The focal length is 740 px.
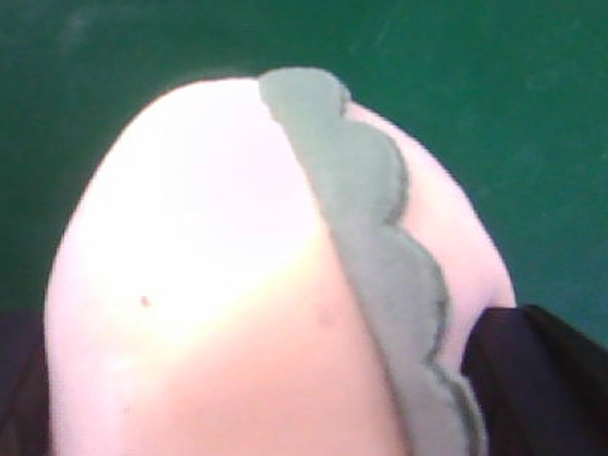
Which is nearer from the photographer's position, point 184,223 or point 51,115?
point 184,223

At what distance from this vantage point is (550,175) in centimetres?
19.5

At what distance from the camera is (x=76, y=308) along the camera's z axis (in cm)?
9.4

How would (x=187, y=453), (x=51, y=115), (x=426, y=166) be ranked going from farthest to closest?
(x=51, y=115) > (x=426, y=166) > (x=187, y=453)

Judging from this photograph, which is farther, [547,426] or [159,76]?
[159,76]

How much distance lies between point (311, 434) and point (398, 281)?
20 millimetres

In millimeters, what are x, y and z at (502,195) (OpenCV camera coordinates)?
(51, -9, 194)

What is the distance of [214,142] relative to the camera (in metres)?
0.101

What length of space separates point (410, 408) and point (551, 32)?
127mm

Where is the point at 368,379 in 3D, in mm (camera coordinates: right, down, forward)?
(7, 18, 90)

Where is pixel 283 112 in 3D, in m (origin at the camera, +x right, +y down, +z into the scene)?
(-0.003, -0.016, 0.105)

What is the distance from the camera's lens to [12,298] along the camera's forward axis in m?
0.171

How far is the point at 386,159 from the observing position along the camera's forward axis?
9.8 centimetres

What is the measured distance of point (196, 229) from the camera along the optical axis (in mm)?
93

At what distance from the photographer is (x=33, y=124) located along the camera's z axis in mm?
163

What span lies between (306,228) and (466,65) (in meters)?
0.105

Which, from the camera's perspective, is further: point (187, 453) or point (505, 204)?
point (505, 204)

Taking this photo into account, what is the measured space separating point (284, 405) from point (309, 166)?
3.0 cm

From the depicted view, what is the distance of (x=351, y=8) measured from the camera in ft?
0.564

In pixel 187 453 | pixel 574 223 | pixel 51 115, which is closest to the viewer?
pixel 187 453

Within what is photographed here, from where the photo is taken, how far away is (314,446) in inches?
3.48

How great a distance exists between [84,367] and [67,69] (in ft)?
0.297

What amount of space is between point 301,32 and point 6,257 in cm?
8.6
